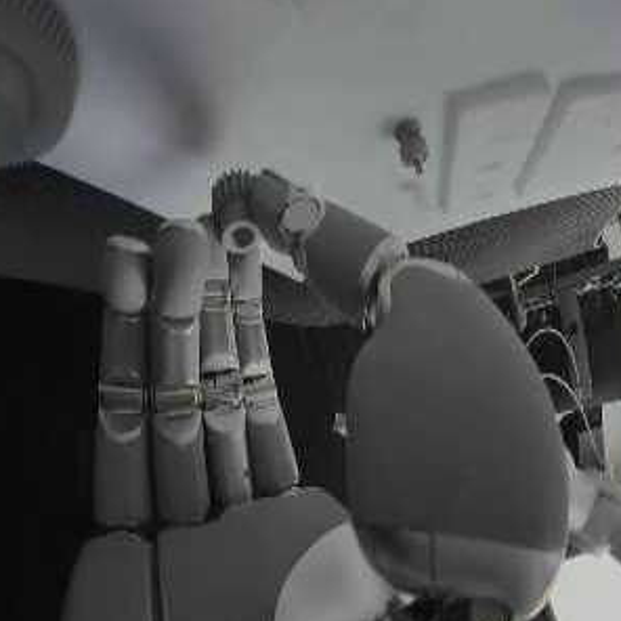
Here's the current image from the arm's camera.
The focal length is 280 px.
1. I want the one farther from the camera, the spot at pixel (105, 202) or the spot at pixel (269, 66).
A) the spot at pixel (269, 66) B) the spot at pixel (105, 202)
B)
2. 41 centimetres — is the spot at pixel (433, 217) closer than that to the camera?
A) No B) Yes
B)
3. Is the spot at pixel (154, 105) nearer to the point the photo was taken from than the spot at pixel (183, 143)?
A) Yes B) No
A)
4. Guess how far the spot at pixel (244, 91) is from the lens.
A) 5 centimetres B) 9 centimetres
B)
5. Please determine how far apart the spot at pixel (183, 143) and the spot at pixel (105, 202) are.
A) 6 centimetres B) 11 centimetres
A)
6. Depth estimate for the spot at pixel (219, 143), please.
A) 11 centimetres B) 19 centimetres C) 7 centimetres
A)
